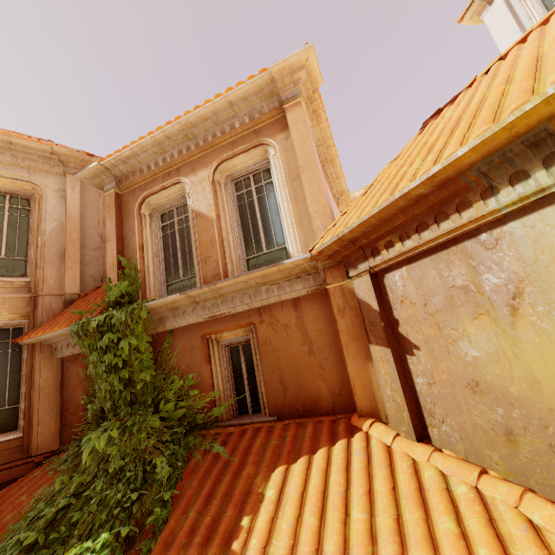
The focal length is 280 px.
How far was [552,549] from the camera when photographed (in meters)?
2.21

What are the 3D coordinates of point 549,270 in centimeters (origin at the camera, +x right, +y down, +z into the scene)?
(241, -7, 246)

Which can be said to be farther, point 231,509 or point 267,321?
point 267,321

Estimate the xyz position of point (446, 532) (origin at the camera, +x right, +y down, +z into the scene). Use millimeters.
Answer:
(1529, 2307, 2516)

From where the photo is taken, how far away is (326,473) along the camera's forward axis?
3.52 m

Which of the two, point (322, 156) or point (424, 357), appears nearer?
point (424, 357)

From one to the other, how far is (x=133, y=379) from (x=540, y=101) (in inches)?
279

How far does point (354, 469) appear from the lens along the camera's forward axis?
3461 mm

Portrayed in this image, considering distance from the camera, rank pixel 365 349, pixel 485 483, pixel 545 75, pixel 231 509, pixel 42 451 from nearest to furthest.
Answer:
pixel 545 75 → pixel 485 483 → pixel 231 509 → pixel 365 349 → pixel 42 451

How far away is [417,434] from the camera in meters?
3.49

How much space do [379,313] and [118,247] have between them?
620cm

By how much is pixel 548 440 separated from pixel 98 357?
724 centimetres

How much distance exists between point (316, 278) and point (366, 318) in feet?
3.97

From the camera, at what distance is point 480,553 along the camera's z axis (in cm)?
231

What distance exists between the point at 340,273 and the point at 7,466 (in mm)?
8167

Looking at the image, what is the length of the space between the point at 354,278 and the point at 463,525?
2.88 m

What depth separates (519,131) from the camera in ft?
7.32

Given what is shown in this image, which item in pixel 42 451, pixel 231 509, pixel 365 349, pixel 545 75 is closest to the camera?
pixel 545 75

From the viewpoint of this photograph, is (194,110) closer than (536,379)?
No

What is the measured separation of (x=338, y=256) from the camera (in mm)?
4281

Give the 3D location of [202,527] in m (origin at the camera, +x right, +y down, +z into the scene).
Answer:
(-0.90, 3.01, 3.34)

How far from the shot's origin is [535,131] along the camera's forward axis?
7.30 feet

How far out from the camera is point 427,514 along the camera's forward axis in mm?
2717
